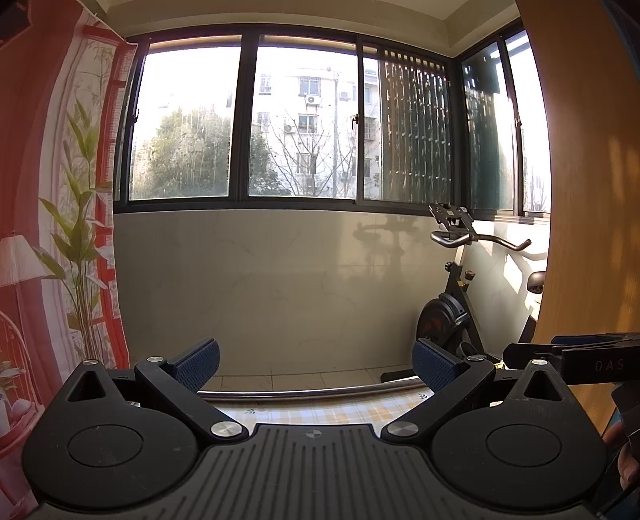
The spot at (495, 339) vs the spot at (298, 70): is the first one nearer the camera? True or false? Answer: True
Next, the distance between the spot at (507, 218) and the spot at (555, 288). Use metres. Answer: About 0.98 metres, straight-line.
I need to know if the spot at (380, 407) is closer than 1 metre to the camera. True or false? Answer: True
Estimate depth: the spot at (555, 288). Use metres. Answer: 0.52 metres or so.
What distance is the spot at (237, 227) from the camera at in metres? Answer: About 1.54 metres from the camera.
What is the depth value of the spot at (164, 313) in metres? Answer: It's 1.52 metres away.
